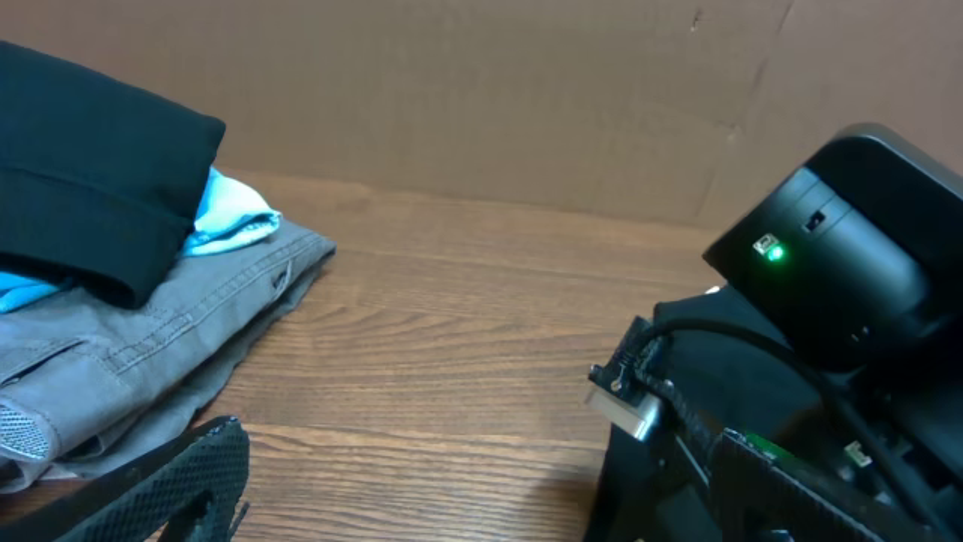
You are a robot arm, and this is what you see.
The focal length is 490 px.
<question>Move the end effector until it points at the black fabric at column 109, row 149 — how far in each direction, sideways and vertical? (in inches) No need to be exact. Tell me briefly.</question>
<answer>9in to the left and 0in up, then it's aligned.</answer>
<question>In the photo, does the grey garment at column 95, row 359 appear to the left of the hand? Write 1 for yes and 0 for no.</question>
<answer>1</answer>
